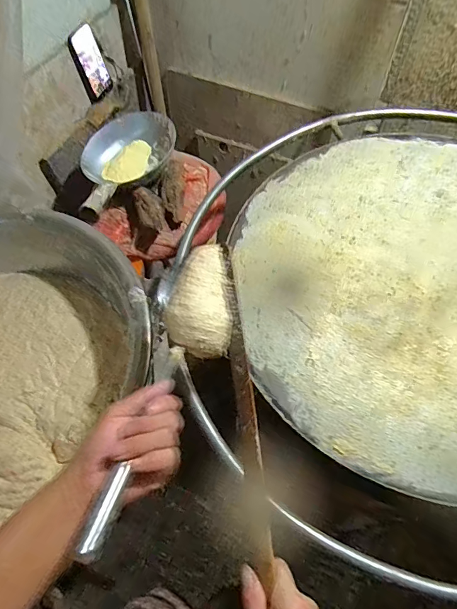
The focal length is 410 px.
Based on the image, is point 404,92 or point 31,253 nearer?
point 31,253

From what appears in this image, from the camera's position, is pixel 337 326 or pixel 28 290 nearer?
pixel 337 326

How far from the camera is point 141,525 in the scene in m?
1.187

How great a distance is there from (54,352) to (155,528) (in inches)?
28.55

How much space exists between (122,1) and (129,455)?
3.769 feet

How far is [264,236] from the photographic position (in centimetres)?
68.4

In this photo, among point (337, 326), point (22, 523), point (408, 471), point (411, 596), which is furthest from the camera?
point (411, 596)

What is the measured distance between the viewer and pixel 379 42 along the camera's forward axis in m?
0.873

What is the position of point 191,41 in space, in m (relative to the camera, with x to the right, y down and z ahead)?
(-0.099, -0.706, 1.086)

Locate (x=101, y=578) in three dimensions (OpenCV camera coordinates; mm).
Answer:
(-353, 758, 1121)

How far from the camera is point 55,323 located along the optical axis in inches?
31.89

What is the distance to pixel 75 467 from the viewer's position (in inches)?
13.70

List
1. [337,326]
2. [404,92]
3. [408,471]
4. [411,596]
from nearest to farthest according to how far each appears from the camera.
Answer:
[408,471] < [337,326] < [404,92] < [411,596]

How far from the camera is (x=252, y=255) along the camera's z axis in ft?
2.183

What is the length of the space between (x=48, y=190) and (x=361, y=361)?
2.883 feet

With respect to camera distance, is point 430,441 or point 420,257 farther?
point 420,257

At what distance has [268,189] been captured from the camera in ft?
2.413

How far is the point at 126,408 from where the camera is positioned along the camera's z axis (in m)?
0.378

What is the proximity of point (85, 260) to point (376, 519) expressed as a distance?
96.8 cm

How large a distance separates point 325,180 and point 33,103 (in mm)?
697

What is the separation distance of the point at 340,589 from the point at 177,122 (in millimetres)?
1367

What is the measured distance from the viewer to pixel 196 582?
1.195 meters

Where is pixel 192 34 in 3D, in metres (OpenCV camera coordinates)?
(-0.094, -0.712, 1.070)
